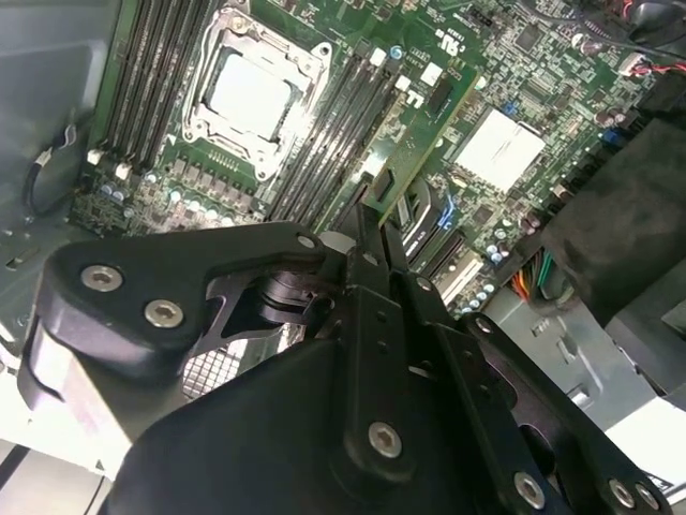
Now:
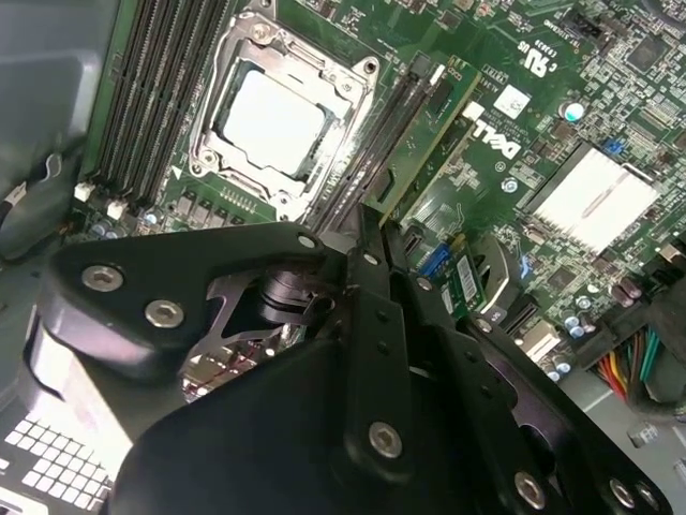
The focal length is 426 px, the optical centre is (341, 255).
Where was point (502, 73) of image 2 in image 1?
[425, 53]
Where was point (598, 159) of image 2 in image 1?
[499, 118]
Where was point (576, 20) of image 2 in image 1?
[474, 14]
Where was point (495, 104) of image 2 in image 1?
[422, 78]
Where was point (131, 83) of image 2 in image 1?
[133, 65]
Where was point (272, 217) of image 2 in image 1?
[252, 174]
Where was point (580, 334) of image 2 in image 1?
[499, 259]
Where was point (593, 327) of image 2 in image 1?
[507, 253]
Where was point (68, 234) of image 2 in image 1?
[79, 195]
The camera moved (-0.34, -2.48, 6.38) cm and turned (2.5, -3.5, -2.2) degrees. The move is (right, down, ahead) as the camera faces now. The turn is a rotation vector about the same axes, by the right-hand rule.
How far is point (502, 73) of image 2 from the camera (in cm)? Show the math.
Same point in image 1: (425, 53)
Lens distortion: small
Corrected for the turn = (425, 53) rotated by (-2.5, 3.5, 2.2) degrees = (458, 76)
Shift in x = 458 - 502 = -44 px
Pixels from centre = 458 - 341 = 117 px
Depth = (focal length * move right - pixels from centre * move ahead) / shift = (426 * (-0.34) - 117 * 6.38) / (-44) = (-144.84 - 746.46) / (-44) = -891.3 / (-44) = 20.3 cm
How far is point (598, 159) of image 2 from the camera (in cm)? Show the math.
Same point in image 1: (499, 118)
Lens distortion: small
Corrected for the turn = (499, 118) rotated by (-2.5, 3.5, 2.2) degrees = (532, 142)
Shift in x = 532 - 598 = -66 px
Pixels from centre = 532 - 341 = 191 px
Depth = (focal length * move right - pixels from centre * move ahead) / shift = (426 * (-0.34) - 191 * 6.38) / (-66) = (-144.84 - 1218.58) / (-66) = -1363.42 / (-66) = 20.7 cm
